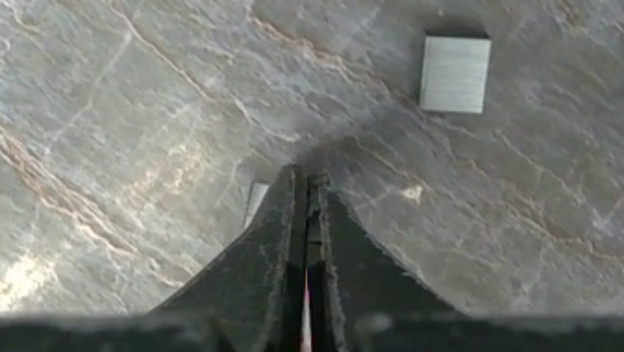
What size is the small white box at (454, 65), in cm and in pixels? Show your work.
Real size ≈ 1.5 cm
Edges: (450, 111), (458, 37)
Size in the image = √((458 − 450)² + (111 − 37)²) = 74 px
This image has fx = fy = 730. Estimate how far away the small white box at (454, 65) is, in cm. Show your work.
Distance = focal length × real size ÷ size in the image = 730 × 1.5 ÷ 74 = 14.8 cm
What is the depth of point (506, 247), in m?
0.16
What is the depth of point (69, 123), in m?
0.15
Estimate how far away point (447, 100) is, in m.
0.14
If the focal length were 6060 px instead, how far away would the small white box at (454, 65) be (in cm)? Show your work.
Distance = focal length × real size ÷ size in the image = 6060 × 1.5 ÷ 74 = 122.8 cm
